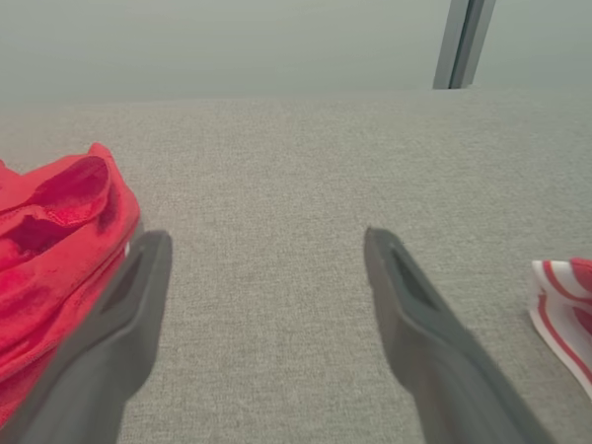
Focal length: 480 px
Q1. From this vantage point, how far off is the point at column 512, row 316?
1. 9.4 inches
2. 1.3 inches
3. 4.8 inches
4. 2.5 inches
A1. 1

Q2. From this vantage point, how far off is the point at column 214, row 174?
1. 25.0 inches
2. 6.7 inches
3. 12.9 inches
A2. 3

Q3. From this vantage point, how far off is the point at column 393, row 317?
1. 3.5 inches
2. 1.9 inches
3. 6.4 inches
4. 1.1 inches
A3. 1

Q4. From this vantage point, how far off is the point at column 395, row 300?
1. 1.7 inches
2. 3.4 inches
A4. 2

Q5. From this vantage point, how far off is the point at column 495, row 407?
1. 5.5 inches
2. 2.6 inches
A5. 2

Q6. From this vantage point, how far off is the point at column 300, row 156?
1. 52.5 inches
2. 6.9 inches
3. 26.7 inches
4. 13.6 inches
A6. 4

